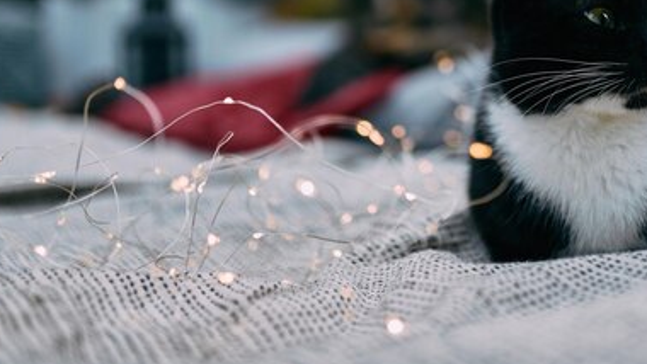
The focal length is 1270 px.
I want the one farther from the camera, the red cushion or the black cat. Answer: The red cushion.
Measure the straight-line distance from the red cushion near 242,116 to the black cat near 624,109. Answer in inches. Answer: 28.5 inches.
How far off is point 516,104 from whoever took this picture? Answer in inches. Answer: 42.6 inches.
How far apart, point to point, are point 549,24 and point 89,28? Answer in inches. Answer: 56.9 inches.
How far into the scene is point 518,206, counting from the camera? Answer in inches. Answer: 42.3 inches.
